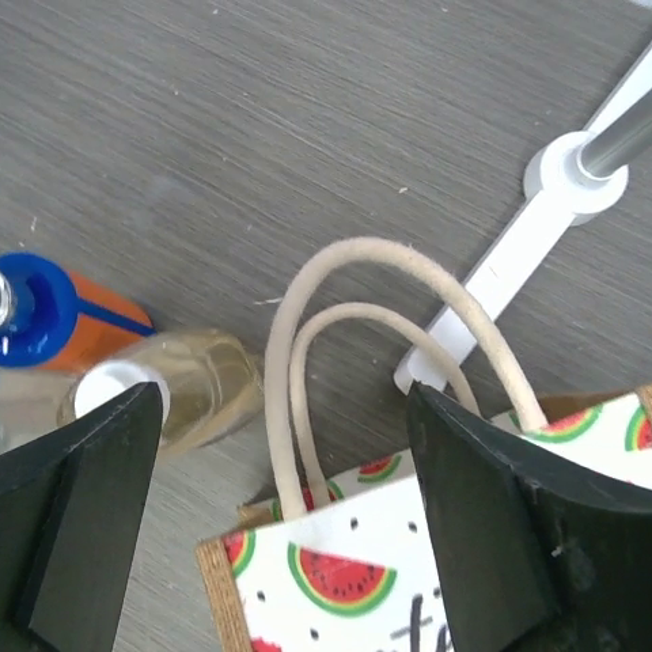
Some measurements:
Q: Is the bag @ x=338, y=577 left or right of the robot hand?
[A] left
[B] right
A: B
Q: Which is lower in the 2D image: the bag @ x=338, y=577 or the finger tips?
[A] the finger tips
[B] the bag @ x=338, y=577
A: B
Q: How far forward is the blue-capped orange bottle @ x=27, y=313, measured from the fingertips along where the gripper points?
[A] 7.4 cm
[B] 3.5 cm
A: A
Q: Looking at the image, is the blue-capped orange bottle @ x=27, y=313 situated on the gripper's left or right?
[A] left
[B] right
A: A
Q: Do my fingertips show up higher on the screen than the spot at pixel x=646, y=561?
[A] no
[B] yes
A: B
